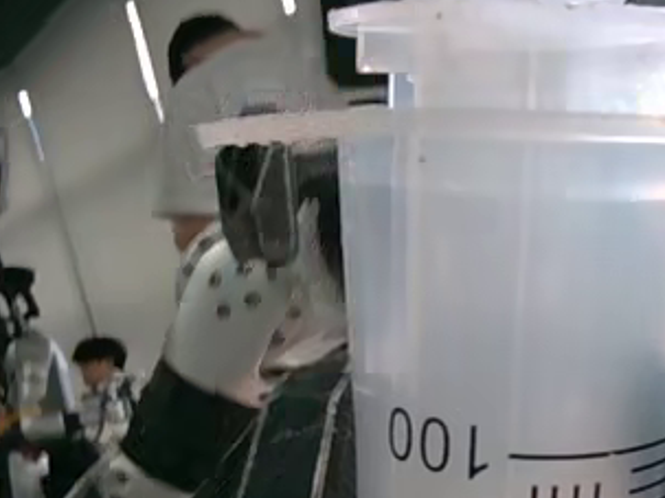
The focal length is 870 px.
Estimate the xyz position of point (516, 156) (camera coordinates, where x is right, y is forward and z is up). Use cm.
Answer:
(1.5, 6.9, 0.7)

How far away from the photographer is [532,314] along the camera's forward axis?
7.1 cm

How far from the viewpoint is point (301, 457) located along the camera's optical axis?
7.2cm

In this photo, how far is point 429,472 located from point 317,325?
0.226 meters

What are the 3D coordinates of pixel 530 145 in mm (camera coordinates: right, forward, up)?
(16, 68, 8)

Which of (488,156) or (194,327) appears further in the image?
(194,327)

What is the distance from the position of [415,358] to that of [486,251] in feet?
0.038

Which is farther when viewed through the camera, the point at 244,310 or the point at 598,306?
the point at 244,310

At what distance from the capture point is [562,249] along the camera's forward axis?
0.230 feet

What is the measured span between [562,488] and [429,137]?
32 millimetres

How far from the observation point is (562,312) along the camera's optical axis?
7.1cm

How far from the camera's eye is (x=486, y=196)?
70 mm

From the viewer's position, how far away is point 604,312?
7.1cm

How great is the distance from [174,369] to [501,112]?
0.845 feet

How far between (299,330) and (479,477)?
228 mm

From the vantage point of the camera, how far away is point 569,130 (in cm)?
6.8

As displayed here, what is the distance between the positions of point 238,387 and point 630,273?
247 mm

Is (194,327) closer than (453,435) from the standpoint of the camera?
No

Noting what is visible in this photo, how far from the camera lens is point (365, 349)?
0.079 meters

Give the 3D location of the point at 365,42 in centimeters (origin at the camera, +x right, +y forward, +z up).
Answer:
(0.3, 7.6, 1.7)

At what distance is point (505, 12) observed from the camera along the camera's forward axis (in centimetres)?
6.9
